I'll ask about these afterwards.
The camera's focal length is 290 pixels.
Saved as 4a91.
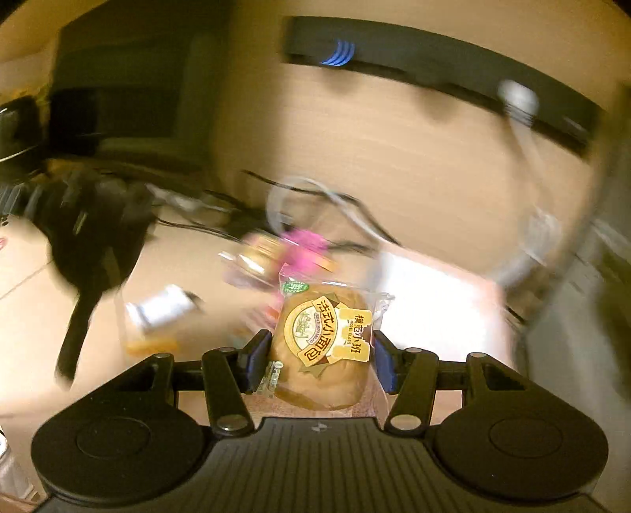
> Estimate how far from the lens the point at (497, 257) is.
about 39.7 cm
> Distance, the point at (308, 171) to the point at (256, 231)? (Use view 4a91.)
about 13.3 cm
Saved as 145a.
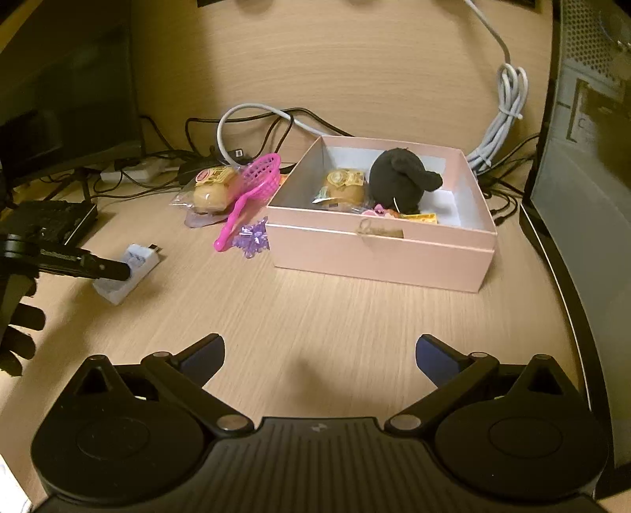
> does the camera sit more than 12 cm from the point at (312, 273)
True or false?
true
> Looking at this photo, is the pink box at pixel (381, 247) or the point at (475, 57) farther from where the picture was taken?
the point at (475, 57)
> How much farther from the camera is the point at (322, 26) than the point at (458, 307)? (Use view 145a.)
about 7.1 cm
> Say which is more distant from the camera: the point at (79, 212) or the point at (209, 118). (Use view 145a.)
the point at (209, 118)
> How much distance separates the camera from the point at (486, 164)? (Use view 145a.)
about 33.6 cm
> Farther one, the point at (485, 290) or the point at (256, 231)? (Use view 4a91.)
the point at (256, 231)
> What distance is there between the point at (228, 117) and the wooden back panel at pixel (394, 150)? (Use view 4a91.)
about 31.2 cm
